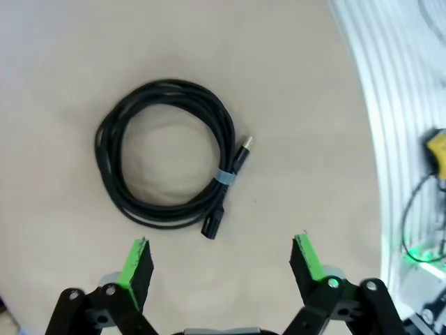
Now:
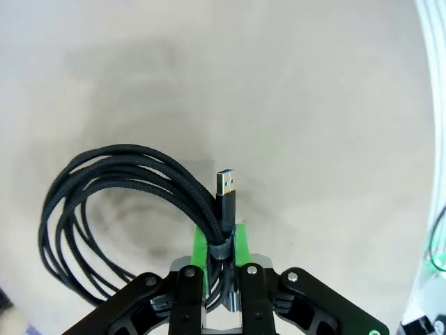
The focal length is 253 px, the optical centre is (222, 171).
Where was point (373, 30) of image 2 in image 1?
[302, 37]
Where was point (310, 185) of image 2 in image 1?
[265, 150]
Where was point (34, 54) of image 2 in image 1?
[62, 58]
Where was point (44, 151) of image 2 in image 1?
[61, 131]
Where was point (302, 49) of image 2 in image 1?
[251, 53]
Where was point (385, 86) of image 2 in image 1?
[314, 74]
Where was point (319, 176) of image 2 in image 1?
[271, 143]
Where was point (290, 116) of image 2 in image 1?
[245, 99]
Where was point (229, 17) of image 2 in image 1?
[202, 35]
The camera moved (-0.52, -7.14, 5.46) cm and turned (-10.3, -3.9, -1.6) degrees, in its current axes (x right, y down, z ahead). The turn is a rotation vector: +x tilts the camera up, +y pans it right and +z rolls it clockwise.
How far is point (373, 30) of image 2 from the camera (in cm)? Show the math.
In image 1: (302, 37)
Lens distortion: too large to triangulate
Depth ≈ 13.1 cm
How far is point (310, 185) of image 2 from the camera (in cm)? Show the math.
In image 1: (265, 150)
Lens distortion: small
Corrected for the turn = (265, 150) rotated by (10.3, 3.9, 1.6) degrees = (286, 104)
Shift in y = 104 - 185 = -81 px
Pixels from centre = 104 - 171 = -67 px
Depth = (focal length · move down - pixels from centre · move ahead) / shift = (253 · (-7.14) - (-67) · 5.46) / (-81) = (-1806.42 - (-365.82)) / (-81) = -1440.6 / (-81) = 17.8 cm
